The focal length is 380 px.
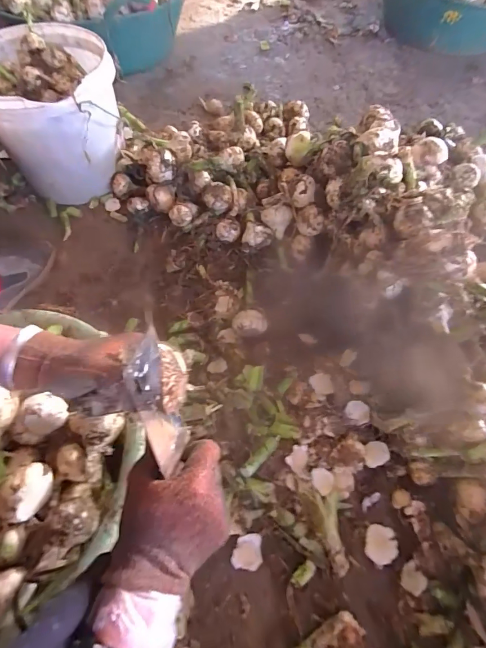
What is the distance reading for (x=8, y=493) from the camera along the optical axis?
376mm

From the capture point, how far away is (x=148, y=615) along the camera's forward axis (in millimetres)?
297

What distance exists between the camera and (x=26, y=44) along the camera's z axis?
643 millimetres

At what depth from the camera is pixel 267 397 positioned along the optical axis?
1.876 ft

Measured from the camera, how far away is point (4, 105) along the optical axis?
0.55m

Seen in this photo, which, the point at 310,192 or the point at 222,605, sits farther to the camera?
the point at 310,192

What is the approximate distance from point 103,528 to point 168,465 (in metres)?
0.13

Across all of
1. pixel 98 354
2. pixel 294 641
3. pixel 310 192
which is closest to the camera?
pixel 98 354

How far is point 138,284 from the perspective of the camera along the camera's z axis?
67.4 cm

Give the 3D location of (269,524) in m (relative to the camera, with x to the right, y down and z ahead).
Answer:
(0.035, 0.246, 0.507)

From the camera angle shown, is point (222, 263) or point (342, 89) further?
point (342, 89)

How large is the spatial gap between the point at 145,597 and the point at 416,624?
0.35 meters

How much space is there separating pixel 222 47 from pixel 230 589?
1.28 metres

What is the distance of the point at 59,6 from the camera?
31.71 inches

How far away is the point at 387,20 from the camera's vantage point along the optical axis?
1.06 m

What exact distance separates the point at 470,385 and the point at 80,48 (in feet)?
2.83

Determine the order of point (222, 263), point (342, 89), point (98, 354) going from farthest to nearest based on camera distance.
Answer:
point (342, 89) → point (222, 263) → point (98, 354)

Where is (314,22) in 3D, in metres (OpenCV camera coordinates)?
(0.238, -1.004, 1.138)

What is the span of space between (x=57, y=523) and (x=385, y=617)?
38.8cm

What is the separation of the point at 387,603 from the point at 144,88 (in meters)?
1.18

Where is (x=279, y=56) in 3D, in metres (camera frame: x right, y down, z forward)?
(0.110, -0.811, 1.048)

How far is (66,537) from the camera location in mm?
390
